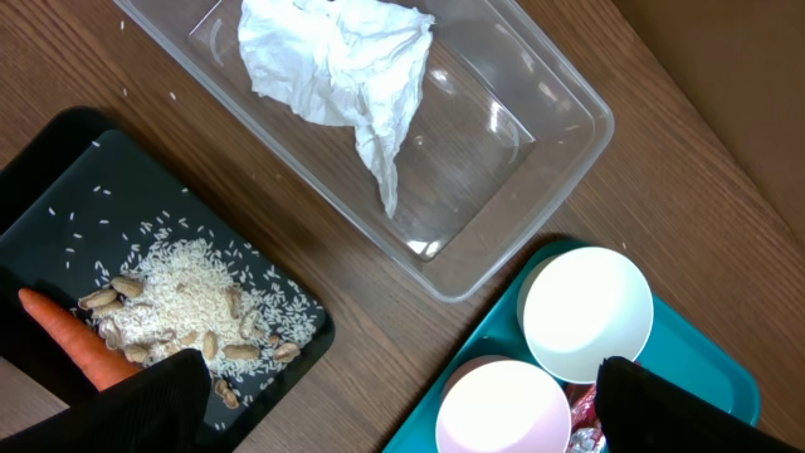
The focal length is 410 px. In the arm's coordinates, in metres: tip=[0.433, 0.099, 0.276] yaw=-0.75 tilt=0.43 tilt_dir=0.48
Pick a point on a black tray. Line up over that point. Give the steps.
Black tray: pixel (76, 189)
Where the gripper would land: (356, 249)
Offset right in the image ≈ -0.233 m
Offset up in the image ≈ 0.051 m
Image right, in the arm's axes = (cos(yaw), sin(yaw)) = (cos(-0.75), sin(-0.75)) = (0.732, -0.682)
Image up, in the arm's axes = (-sin(yaw), cos(yaw)) = (0.682, 0.732)
Move = offset right × image right + offset up × image up = -0.233 × (0.732, -0.682) + 0.051 × (0.682, 0.732) = (-0.136, 0.196) m
Target = tip + move = (0.433, 0.099) + (-0.136, 0.196) = (0.297, 0.295) m
Distance to move = √((-0.136)² + 0.196²) = 0.239 m
Lined up to begin with (within 0.02 m)? 0.239 ≥ 0.02, so no
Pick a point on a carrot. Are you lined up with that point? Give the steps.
Carrot: pixel (81, 342)
Where the gripper would land: (356, 249)
Offset right in the image ≈ -0.222 m
Offset up in the image ≈ -0.074 m
Image right, in the arm's axes = (cos(yaw), sin(yaw)) = (cos(-0.75), sin(-0.75)) = (0.732, -0.682)
Image up, in the arm's axes = (-sin(yaw), cos(yaw)) = (0.682, 0.732)
Move = offset right × image right + offset up × image up = -0.222 × (0.732, -0.682) + (-0.074) × (0.682, 0.732) = (-0.213, 0.097) m
Target = tip + move = (0.433, 0.099) + (-0.213, 0.097) = (0.220, 0.196) m
Distance to move = √((-0.213)² + 0.097²) = 0.234 m
Lined up (within 0.02 m)? 0.234 ≥ 0.02, so no
